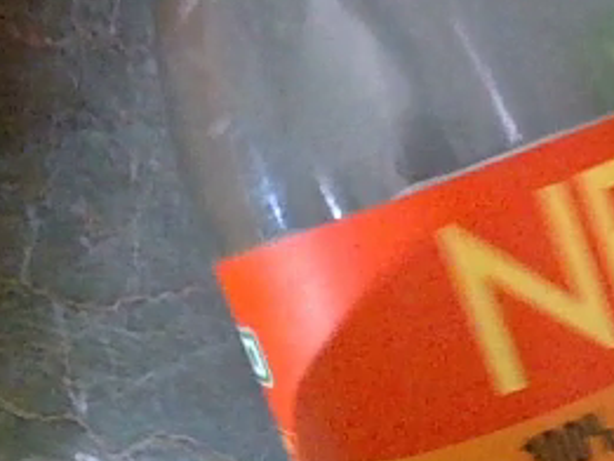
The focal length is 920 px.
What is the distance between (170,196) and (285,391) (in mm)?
63

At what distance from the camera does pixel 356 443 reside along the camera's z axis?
3.38 inches

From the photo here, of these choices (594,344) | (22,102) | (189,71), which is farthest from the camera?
(22,102)

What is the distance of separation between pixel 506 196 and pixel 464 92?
0.41 inches

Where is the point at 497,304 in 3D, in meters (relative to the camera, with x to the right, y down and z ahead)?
(0.017, 0.006, 0.079)

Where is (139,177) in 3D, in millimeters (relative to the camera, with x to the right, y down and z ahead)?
(-25, -8, 149)

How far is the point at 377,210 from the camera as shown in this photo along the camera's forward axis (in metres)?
0.082

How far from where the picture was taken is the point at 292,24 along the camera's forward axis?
8.9 cm

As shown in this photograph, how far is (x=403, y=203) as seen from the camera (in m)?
0.081

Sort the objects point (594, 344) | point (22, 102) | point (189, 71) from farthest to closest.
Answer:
point (22, 102), point (189, 71), point (594, 344)

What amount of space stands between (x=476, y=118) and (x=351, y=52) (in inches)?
0.53

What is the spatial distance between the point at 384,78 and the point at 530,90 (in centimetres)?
1.3

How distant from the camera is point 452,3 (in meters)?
0.084

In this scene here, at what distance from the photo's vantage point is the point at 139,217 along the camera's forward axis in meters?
0.150

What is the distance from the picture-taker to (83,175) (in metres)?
0.151

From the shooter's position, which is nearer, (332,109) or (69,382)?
(332,109)

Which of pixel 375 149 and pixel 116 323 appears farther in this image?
pixel 116 323

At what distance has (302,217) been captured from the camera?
0.087 m

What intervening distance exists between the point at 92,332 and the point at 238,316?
61 mm

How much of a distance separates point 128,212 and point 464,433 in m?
0.084

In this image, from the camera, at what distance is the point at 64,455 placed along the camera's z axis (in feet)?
0.513

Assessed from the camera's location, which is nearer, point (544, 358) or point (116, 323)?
point (544, 358)

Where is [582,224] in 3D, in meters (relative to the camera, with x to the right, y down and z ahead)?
(0.024, -0.001, 0.079)
